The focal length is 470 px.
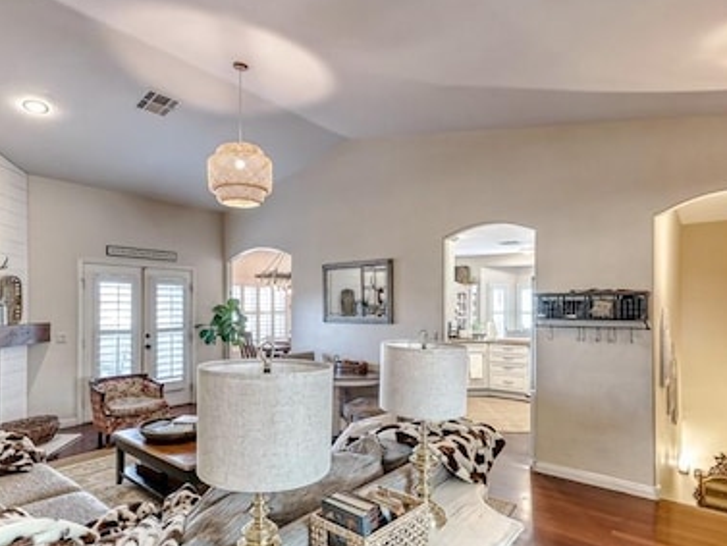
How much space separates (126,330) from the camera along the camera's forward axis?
560cm

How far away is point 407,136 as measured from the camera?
4.90 metres

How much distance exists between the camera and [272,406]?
2.97 feet

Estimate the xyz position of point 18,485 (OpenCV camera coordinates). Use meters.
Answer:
(-1.85, 1.13, 2.28)

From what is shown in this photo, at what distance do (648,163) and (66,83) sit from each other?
4.44 m

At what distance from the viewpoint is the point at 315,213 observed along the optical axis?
18.8ft

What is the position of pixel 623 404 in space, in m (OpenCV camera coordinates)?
(1.96, 1.03, 3.77)

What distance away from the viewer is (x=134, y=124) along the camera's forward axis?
13.8 feet

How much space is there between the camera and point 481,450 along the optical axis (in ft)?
6.71

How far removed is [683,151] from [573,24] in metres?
1.81

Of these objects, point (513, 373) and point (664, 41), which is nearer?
point (664, 41)

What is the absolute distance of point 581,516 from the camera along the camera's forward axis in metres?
3.22

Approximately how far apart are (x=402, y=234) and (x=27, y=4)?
11.4 ft

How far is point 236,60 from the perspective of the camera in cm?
322

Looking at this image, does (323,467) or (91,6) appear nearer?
(323,467)

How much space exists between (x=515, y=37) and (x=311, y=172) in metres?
3.43

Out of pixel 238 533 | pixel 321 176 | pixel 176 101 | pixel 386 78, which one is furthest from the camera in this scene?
pixel 321 176

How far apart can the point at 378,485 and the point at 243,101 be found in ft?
11.4

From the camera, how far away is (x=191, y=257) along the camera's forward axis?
254 inches

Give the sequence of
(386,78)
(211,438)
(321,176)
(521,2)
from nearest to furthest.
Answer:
(211,438) < (521,2) < (386,78) < (321,176)

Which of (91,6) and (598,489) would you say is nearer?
(91,6)

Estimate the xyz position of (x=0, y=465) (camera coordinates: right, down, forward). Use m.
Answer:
(-2.06, 1.09, 2.42)

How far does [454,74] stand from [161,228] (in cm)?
444
